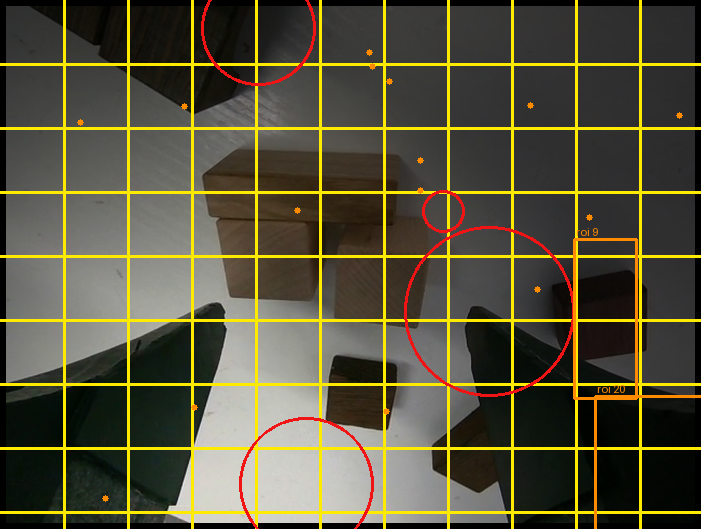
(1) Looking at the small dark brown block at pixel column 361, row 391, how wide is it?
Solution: 2.9 centimetres
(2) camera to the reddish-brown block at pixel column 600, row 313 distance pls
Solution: 15.6 centimetres
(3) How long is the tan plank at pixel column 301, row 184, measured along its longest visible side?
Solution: 5.9 centimetres
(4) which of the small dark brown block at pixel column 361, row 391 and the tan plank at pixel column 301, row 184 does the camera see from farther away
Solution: the small dark brown block
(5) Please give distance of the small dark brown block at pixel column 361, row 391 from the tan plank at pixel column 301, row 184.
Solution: 10.2 centimetres
